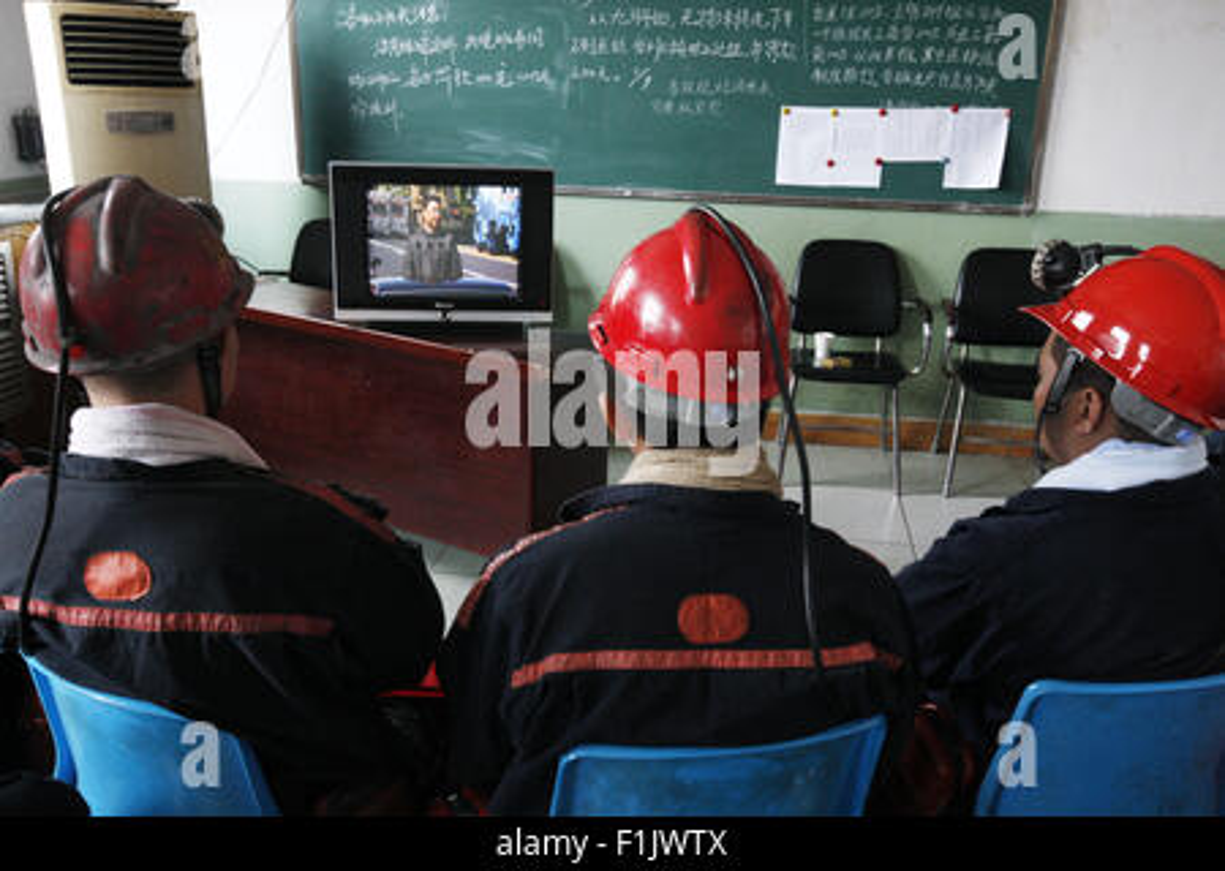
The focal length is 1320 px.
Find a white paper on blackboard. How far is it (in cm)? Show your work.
Location: (975, 148)
Edge pixels: (965, 189), (986, 110)
Size in the image = √((986 − 965)² + (189 − 110)²) = 82 px
Physical size ≈ 27.1 cm
Distance = focal length × physical size / size in the image = 1320 × 27.1 / 82 = 436.2 cm
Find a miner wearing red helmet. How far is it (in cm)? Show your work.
Location: (673, 559)
Edge pixels: (548, 809), (755, 249)
Size in the image = √((755 − 548)² + (809 − 249)²) = 597 px
Physical size ≈ 77.4 cm
Distance = focal length × physical size / size in the image = 1320 × 77.4 / 597 = 171.1 cm
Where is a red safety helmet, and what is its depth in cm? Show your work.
Location: (129, 278)
Edge pixels: (20, 298), (235, 262)
Size in the image = √((235 − 20)² + (298 − 262)²) = 218 px
Physical size ≈ 29.5 cm
Distance = focal length × physical size / size in the image = 1320 × 29.5 / 218 = 178.6 cm
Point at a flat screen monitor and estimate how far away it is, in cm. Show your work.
Location: (442, 243)
Edge pixels: (333, 235), (551, 249)
Size in the image = √((551 − 333)² + (249 − 235)²) = 218 px
Physical size ≈ 55.9 cm
Distance = focal length × physical size / size in the image = 1320 × 55.9 / 218 = 338.5 cm
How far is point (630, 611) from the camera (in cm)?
166.1
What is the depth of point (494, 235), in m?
3.361
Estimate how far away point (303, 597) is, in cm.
173.7
